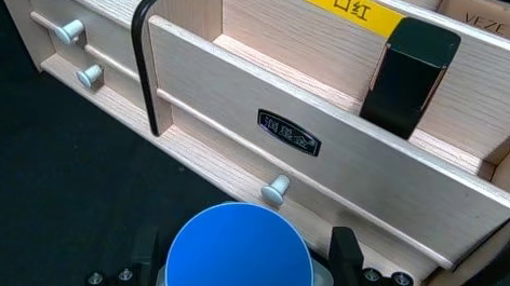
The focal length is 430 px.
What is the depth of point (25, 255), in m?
0.211
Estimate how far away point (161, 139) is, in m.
0.252
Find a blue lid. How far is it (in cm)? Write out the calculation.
Position in the image: (239, 267)
Edge pixels: (166, 270), (310, 261)
Size in the image = √((310 − 166)² + (270 − 261)²) = 144 px
Actual size ≈ 5.5 cm
Distance from the camera = focal length × actual size ÷ size in the image = 430 × 5.5 ÷ 144 = 16.4 cm
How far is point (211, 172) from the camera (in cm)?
23.8
